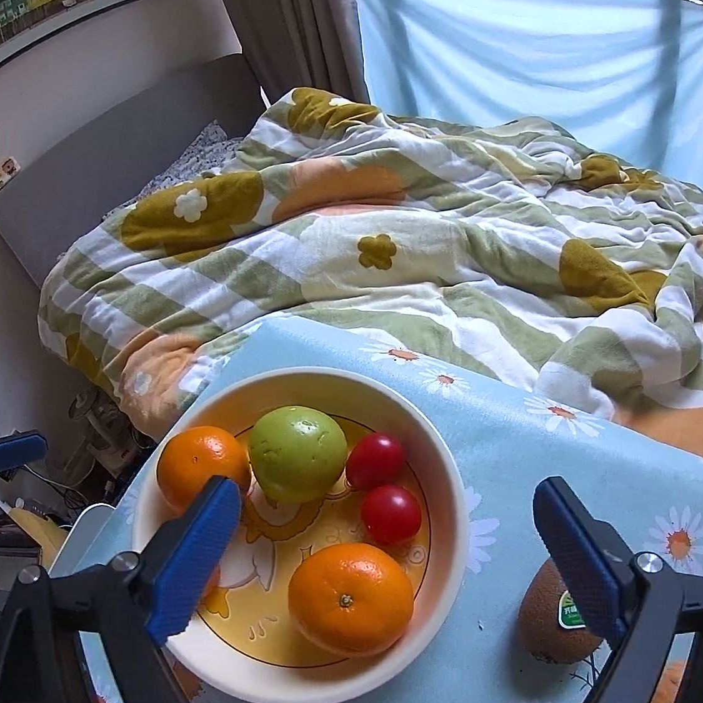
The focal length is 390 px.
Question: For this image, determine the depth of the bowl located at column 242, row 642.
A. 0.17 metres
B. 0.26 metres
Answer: A

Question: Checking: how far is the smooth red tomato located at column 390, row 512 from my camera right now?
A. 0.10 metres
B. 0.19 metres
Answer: B

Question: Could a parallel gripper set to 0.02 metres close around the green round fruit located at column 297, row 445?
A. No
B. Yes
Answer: A

